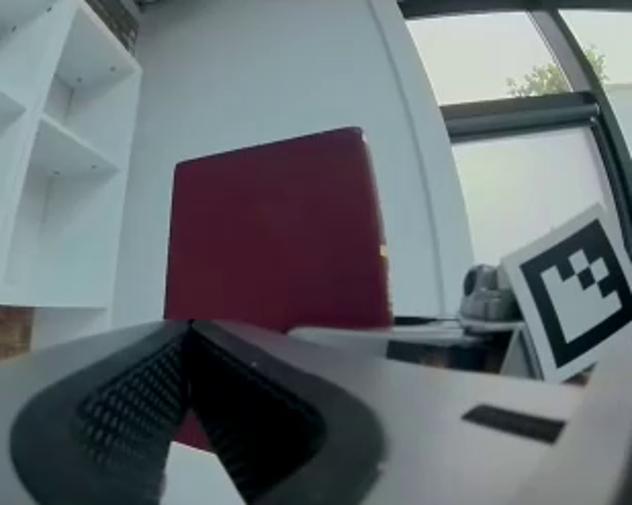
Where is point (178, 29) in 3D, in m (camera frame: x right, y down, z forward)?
(-0.531, -0.962, 1.012)

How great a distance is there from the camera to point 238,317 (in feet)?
0.688

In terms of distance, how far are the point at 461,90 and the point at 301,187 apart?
1.350 meters

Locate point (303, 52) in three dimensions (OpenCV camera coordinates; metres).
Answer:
(0.001, -0.690, 0.964)

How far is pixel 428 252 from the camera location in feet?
2.884

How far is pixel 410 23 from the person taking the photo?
129.3 centimetres

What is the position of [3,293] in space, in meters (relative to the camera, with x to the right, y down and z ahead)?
(-0.417, 0.090, 0.293)

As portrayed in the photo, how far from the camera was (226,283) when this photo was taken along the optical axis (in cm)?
21.5

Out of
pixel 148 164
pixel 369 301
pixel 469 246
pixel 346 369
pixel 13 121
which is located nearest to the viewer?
pixel 346 369

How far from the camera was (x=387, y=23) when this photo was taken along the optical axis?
95.8 cm

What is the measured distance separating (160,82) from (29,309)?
0.961m

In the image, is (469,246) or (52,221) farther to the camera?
(469,246)

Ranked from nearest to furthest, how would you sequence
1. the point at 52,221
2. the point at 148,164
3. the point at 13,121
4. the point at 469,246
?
the point at 13,121, the point at 52,221, the point at 469,246, the point at 148,164

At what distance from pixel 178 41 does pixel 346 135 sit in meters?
1.247

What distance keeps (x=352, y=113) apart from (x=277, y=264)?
2.790 feet

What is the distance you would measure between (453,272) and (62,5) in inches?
43.76

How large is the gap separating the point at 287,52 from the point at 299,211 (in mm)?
1012

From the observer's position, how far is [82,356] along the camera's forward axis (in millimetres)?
68

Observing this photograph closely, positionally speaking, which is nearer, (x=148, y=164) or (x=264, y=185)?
(x=264, y=185)

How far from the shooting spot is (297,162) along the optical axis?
218 mm

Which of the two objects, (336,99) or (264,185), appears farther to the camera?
(336,99)

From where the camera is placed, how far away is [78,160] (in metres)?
0.503

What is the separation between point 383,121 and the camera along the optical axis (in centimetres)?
92.8
